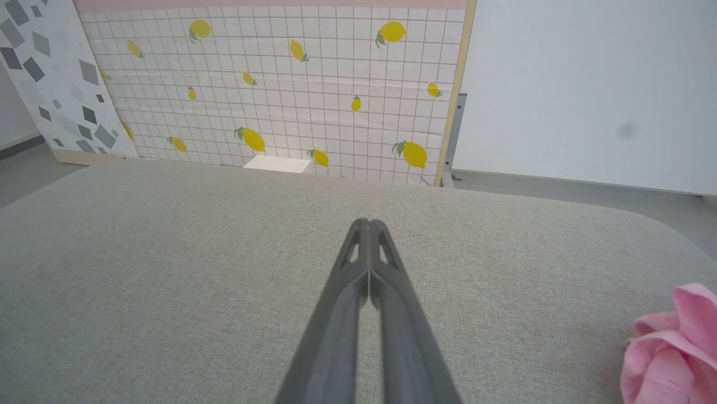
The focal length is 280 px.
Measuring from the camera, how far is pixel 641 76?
2.481 ft

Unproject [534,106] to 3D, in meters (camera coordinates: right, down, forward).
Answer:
(0.562, -0.301, 0.861)

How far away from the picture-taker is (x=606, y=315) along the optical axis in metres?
0.24

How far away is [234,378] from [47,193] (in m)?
0.48

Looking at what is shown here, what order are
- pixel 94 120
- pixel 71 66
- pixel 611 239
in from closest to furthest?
1. pixel 611 239
2. pixel 71 66
3. pixel 94 120

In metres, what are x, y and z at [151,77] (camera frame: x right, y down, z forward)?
(-0.679, -0.412, 0.893)

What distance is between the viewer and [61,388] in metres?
0.19

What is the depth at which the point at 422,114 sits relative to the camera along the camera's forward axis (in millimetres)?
786

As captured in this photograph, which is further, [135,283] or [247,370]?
[135,283]

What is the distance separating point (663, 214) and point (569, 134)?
0.43m

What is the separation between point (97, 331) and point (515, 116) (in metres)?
1.06

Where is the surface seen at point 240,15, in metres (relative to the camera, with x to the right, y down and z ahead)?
(-0.318, -0.507, 0.739)

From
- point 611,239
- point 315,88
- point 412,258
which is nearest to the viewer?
point 412,258

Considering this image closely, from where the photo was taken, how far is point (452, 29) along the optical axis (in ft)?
2.17

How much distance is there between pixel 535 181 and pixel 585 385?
0.95 metres

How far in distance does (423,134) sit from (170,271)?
0.72 meters

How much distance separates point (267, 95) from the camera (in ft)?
2.79

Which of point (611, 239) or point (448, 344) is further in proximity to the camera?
point (611, 239)

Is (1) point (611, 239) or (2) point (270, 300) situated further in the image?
(1) point (611, 239)

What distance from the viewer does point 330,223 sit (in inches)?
13.22

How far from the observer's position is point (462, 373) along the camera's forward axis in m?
0.20

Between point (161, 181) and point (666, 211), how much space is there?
144.6 cm

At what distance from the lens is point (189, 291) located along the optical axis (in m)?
0.25
